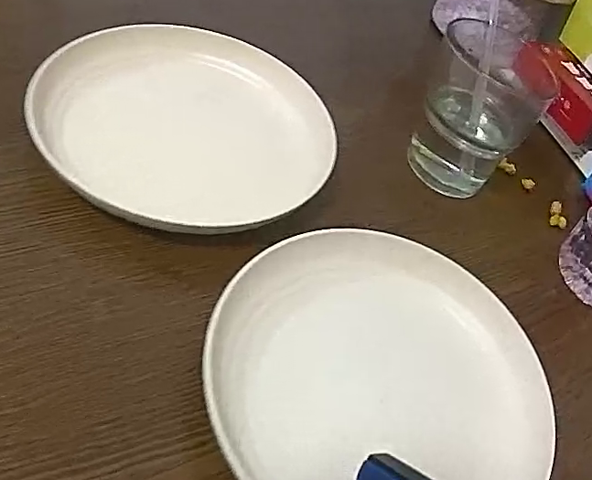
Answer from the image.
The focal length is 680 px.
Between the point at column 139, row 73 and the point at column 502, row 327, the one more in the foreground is the point at column 502, row 327.
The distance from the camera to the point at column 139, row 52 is 48 cm.
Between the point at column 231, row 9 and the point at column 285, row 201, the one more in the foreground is the point at column 285, row 201.
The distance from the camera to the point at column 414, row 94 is 58 cm.
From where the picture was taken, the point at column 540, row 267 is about 48 cm away.
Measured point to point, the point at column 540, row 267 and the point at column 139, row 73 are 32 cm apart.
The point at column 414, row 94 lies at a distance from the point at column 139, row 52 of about 24 cm.
